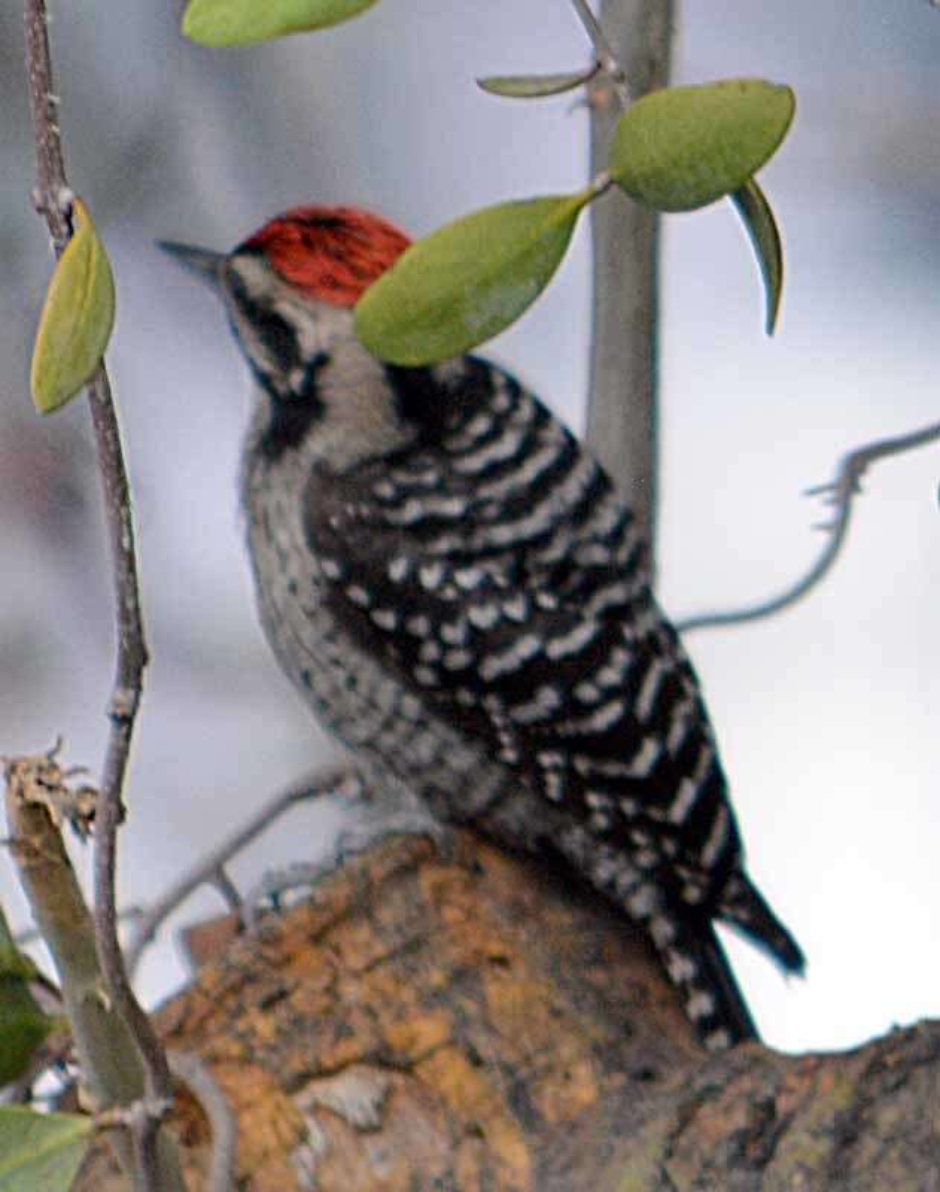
### Is it the bird perched on trunk or the point at 85,273 that's farther from the camera?
The bird perched on trunk.

### Range to the point at 313,535? Measure in centimeters.
48.8 centimeters.

### Distance from camera: which is greater, the point at 598,836 or the point at 434,170?
The point at 434,170.

### What distance is there between the point at 598,836 and the bird perched on trunk @ 480,607? Measure in centimeters.
4.4 centimeters.

